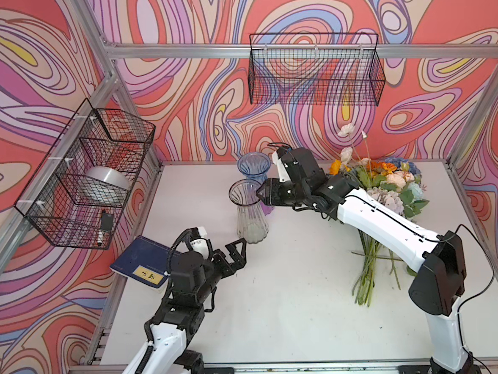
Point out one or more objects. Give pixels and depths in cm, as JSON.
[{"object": "white tape roll", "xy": [107, 186], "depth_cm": 71.2}]
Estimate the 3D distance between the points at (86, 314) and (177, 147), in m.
0.645
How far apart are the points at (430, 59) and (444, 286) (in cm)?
77.1
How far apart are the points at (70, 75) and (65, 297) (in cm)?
56.1
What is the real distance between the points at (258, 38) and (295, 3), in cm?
14.2
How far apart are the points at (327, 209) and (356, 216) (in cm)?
6.4
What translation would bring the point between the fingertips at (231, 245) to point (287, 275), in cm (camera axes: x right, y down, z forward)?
14.8, 10.8, 9.9
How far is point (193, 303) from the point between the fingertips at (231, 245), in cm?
22.2
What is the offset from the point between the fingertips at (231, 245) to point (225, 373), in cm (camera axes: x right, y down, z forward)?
0.2, 29.5, -8.5
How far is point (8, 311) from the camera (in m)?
0.606
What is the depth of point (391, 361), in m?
0.784
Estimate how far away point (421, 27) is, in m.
0.907
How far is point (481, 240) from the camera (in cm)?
107.1
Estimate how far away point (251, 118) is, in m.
1.133
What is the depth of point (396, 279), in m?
0.890
